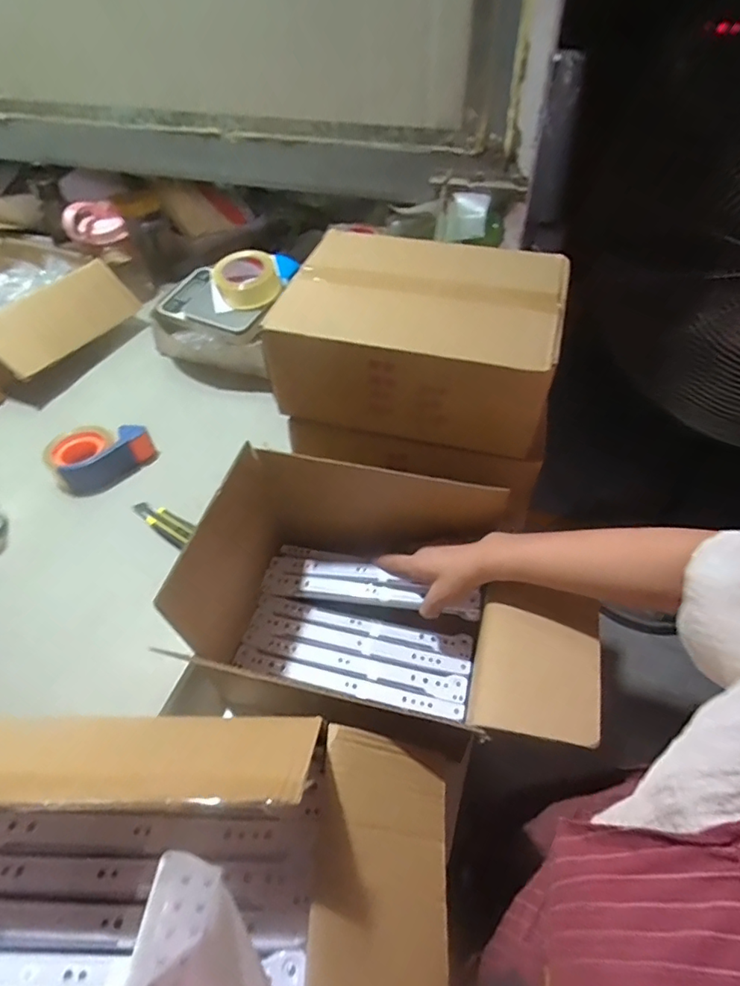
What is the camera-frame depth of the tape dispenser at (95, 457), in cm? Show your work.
Opposite edges: (56, 478), (148, 431)
True span across the view: about 16.3 cm
Apparent span = sqrt((148 - 56)^2 + (478 - 431)^2) = 103 px
Focal length: about 530 px
Distance from the camera = focal length * true span / apparent span = 530 * 16.3 / 103 = 83.9 cm
